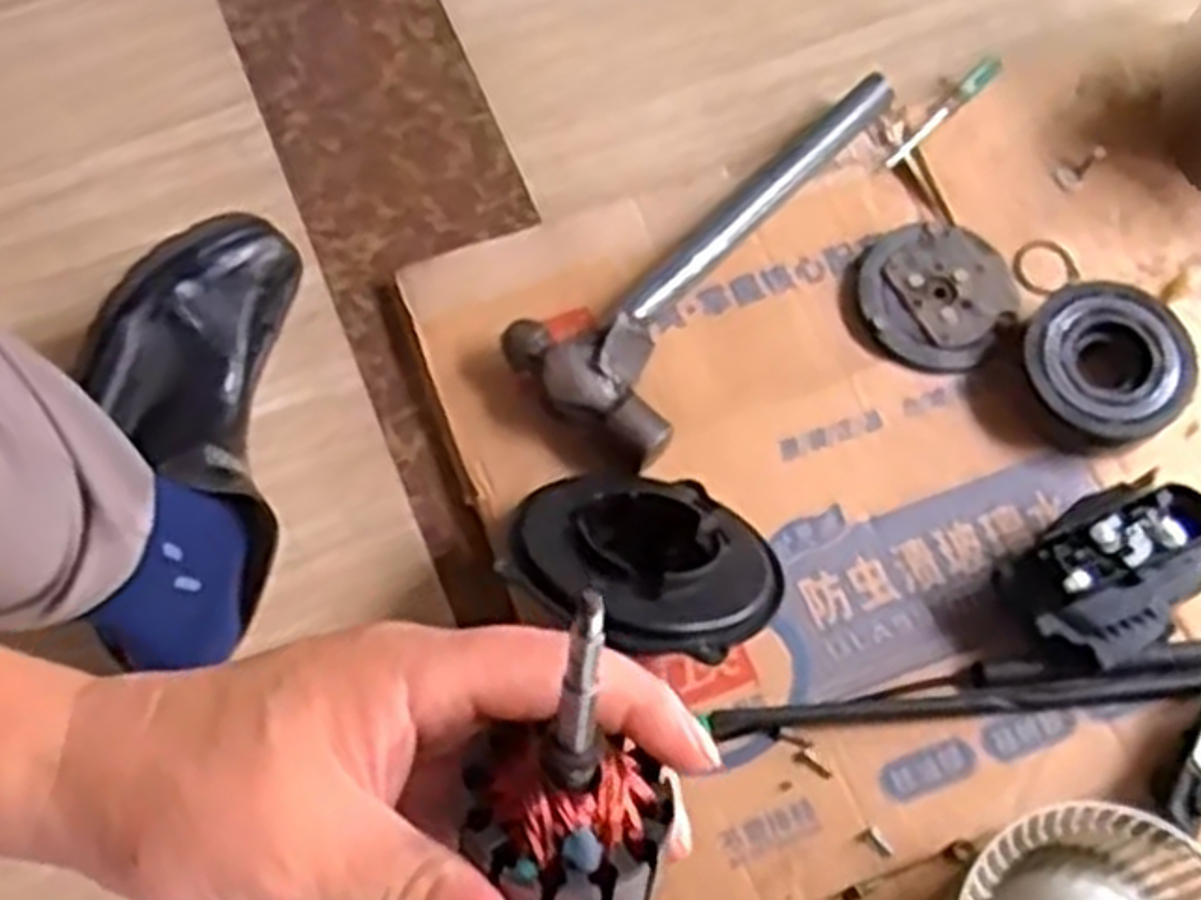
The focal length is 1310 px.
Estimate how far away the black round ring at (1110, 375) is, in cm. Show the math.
Edges: (1021, 365), (1197, 365)
Real span ≈ 11.1 cm
Span in the image = 1197 − 1021 = 176 px
Distance from the camera = focal length × real span ÷ span in the image = 1310 × 11.1 ÷ 176 = 82.6 cm
